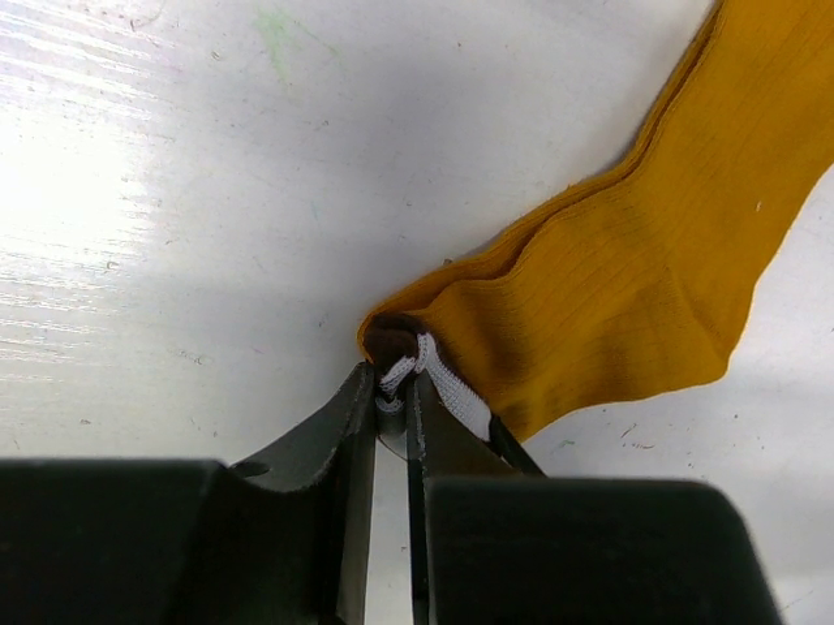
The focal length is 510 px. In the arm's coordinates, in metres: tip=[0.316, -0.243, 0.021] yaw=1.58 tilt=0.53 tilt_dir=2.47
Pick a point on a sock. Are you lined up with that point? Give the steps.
Sock: pixel (613, 296)
Where the gripper would land: (394, 376)
Offset right in the picture ≈ 0.075 m
Offset up in the picture ≈ 0.014 m
Picture right, in the arm's axes = (cos(yaw), sin(yaw)) = (cos(1.58), sin(1.58)) = (-0.009, 1.000)
Picture up, in the arm's axes = (-sin(yaw), cos(yaw)) = (-1.000, -0.009)
Move = offset right × picture right + offset up × picture up = 0.075 × (-0.009, 1.000) + 0.014 × (-1.000, -0.009) = (-0.015, 0.075) m
Goal = tip + move = (0.316, -0.243) + (-0.015, 0.075) = (0.301, -0.168) m
Distance to move = √((-0.015)² + 0.075²) = 0.076 m
Lined up (within 0.02 m)? 0.076 ≥ 0.02, so no
